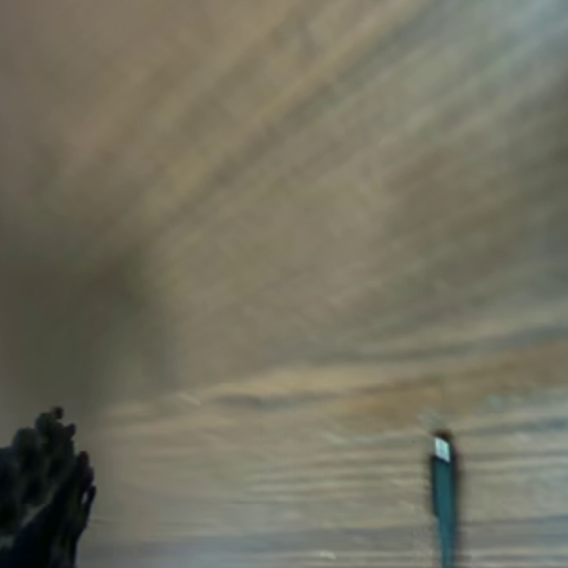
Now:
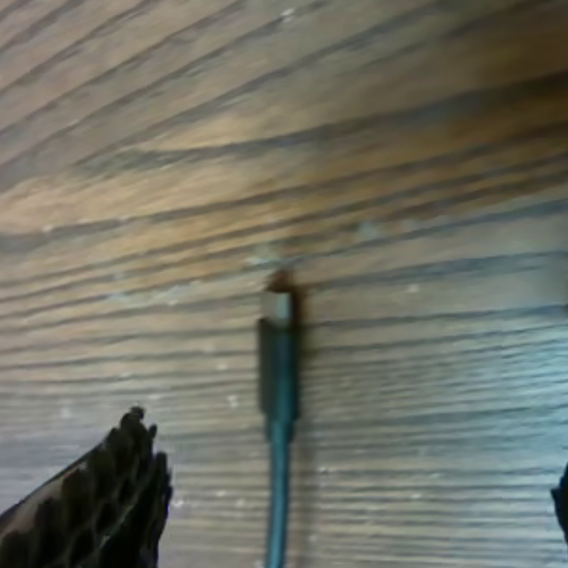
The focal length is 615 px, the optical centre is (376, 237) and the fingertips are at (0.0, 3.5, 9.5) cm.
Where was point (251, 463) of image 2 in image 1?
[422, 550]
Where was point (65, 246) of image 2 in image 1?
[301, 407]
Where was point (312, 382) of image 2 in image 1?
[462, 494]
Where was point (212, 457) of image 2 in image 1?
[394, 546]
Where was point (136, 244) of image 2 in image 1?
[348, 407]
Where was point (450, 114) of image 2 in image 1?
[536, 338]
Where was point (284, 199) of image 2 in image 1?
[440, 382]
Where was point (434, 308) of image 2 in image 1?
[536, 448]
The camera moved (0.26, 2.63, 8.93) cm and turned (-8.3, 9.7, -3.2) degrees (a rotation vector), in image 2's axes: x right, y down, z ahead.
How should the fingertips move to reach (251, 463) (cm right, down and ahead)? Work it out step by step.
Match in image 1: (422, 550)
Lens distortion: small
Corrected for the turn = (422, 550) rotated by (8.3, -9.7, 3.2) degrees = (304, 445)
Disparity in x = 304 - 251 = 53 px
Pixels from centre = 304 - 376 = -72 px
Depth = (focal length * move right - pixels from centre * move ahead) / disparity = (615 * 0.26 - (-72) * 8.93) / 53 = (159.9 - (-642.96)) / 53 = 802.86 / 53 = 15.1 cm
Right of the camera = (x - centre x) * depth / focal length = (251 - 376) * 15.1 / 615 = -3.1 cm
Down from the camera = (y - centre y) * depth / focal length = (463 - 237) * 15.1 / 615 = 5.5 cm
From the fingertips = (right, down, depth) - fingertips = (-3.1, 5.5, 15.1) - (0.0, 3.5, 9.5) = (-3.1, 2.0, 5.6) cm
Between the fingers? no
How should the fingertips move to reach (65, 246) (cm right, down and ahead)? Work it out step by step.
Match in image 1: (301, 407)
Lens distortion: small
Corrected for the turn = (301, 407) rotated by (8.3, -9.7, 3.2) degrees = (189, 311)
Disparity in x = 189 - 65 = 124 px
Pixels from centre = 189 - 376 = -187 px
Depth = (focal length * move right - pixels from centre * move ahead) / disparity = (615 * 0.26 - (-187) * 8.93) / 124 = (159.9 - (-1669.91)) / 124 = 1829.81 / 124 = 14.8 cm
Right of the camera = (x - centre x) * depth / focal length = (65 - 376) * 14.8 / 615 = -7.5 cm
Down from the camera = (y - centre y) * depth / focal length = (246 - 237) * 14.8 / 615 = 0.2 cm
From the fingertips = (right, down, depth) - fingertips = (-7.5, 0.2, 14.8) - (0.0, 3.5, 9.5) = (-7.5, -3.3, 5.3) cm
Between the fingers? no
